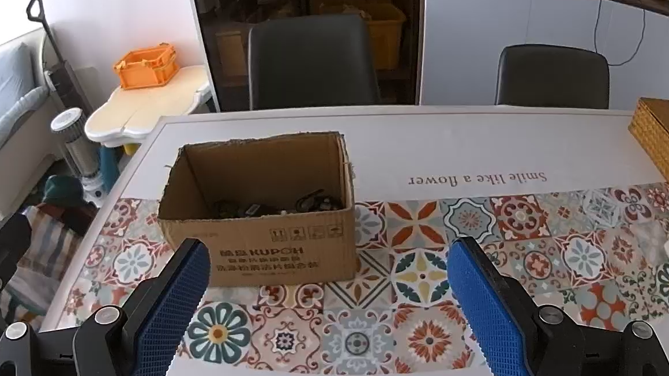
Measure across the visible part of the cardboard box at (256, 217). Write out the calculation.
True size ≈ 20.2 cm
Edge pixels: (252, 139), (260, 284)
Apparent size = √((260 − 252)² + (284 − 139)²) = 145 px
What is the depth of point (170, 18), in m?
1.596
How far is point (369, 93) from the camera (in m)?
1.098
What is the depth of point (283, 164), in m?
0.516
